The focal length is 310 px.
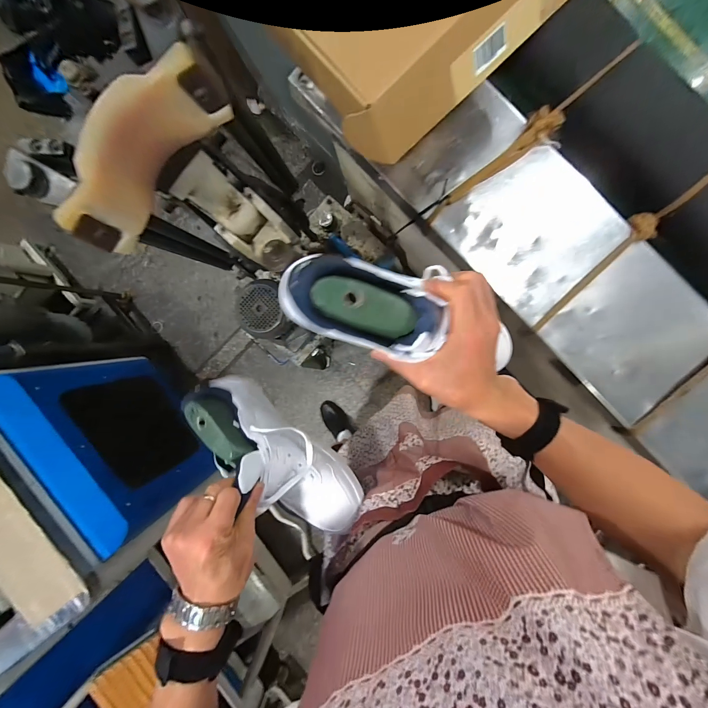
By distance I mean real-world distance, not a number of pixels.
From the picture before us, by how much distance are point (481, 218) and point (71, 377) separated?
3.387 ft

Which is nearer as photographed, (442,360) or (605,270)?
(442,360)

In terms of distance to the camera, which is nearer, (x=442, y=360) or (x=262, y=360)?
(x=442, y=360)

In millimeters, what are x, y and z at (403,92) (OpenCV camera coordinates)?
(61, -324, 383)

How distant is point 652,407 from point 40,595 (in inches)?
52.28

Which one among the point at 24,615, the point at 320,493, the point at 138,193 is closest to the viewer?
the point at 138,193

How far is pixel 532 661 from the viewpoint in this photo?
0.508 feet

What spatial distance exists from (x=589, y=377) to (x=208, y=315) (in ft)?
4.468

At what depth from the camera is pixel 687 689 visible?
0.131 metres

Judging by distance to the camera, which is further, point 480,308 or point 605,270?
point 605,270

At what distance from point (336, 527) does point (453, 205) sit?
0.560 m

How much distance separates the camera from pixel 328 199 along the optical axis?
1011mm

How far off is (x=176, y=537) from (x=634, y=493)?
0.416 metres

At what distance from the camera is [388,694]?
0.175 metres

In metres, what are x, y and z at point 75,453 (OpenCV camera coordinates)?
(-0.632, 0.226, 0.703)

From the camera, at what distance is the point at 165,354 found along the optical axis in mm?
1429

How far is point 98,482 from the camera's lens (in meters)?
0.713

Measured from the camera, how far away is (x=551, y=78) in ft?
1.769

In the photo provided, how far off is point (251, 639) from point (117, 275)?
155.4cm

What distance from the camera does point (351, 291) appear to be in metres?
0.262

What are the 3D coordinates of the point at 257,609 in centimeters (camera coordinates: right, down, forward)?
(-36.3, 96.3, 116.7)

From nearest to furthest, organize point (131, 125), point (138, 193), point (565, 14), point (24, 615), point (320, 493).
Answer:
point (131, 125) → point (138, 193) → point (320, 493) → point (565, 14) → point (24, 615)

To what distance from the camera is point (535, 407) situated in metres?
0.308
